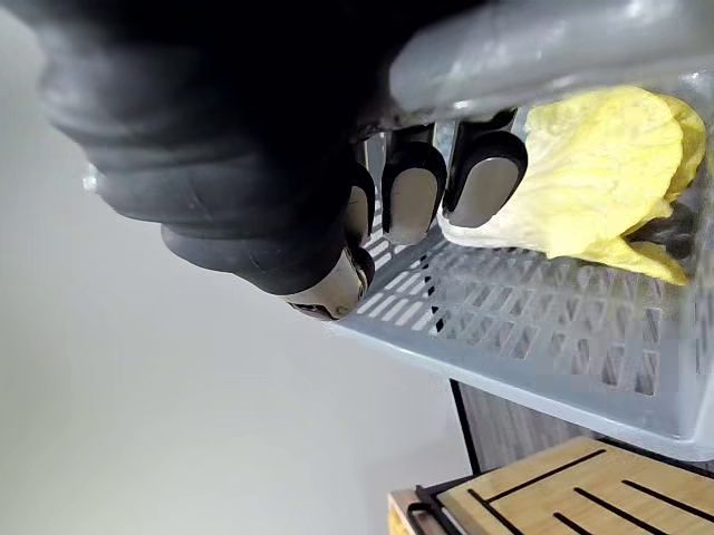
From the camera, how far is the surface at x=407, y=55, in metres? Close to 0.056 metres.
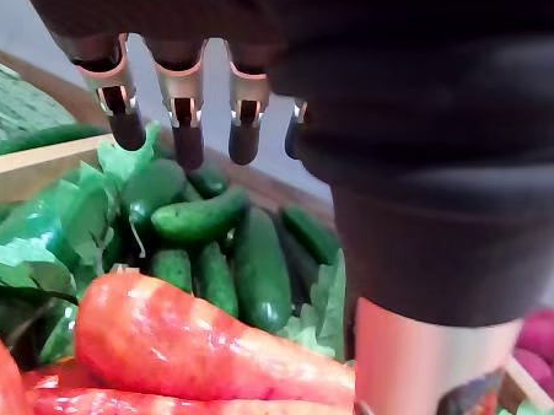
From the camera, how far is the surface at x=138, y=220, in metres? Close to 0.250 metres.
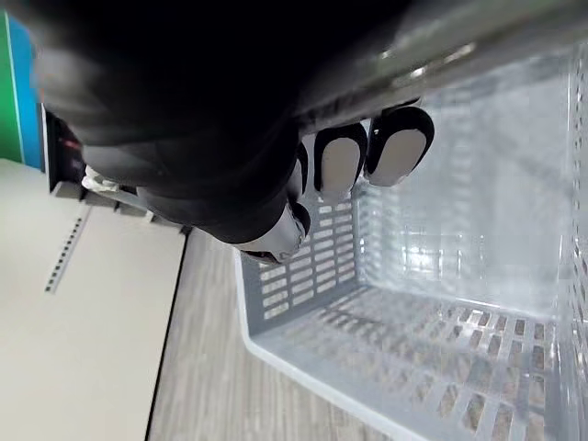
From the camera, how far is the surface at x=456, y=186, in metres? Close to 0.272 metres.
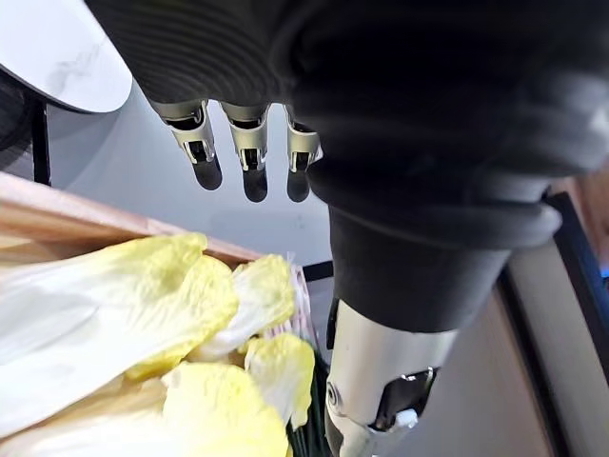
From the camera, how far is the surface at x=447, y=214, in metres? Close to 0.052 metres.
